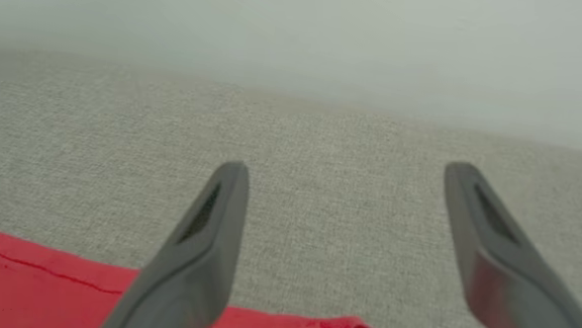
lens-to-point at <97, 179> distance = 279 mm
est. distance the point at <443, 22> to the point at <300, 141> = 244 mm
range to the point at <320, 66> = 541 mm
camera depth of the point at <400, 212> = 272 mm
